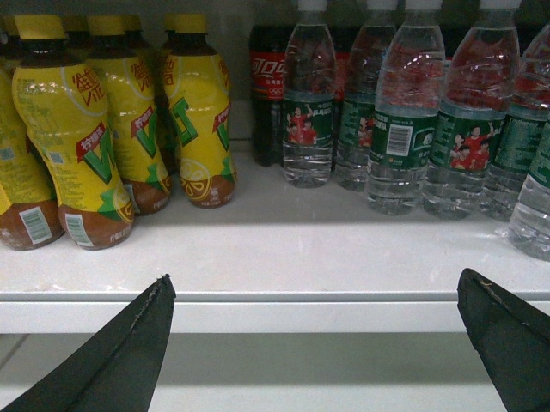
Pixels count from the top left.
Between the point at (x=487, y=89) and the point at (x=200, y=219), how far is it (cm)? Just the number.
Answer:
31.8
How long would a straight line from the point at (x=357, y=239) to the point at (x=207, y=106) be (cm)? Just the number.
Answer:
20.6
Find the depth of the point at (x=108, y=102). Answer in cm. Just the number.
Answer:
31.9
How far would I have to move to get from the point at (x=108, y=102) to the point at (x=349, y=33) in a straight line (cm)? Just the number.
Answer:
27.3
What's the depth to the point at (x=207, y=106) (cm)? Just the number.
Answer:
34.4
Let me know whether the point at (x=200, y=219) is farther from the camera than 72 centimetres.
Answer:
no
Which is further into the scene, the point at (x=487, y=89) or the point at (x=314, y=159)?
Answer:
point at (x=314, y=159)
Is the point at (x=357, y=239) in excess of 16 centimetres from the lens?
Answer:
yes
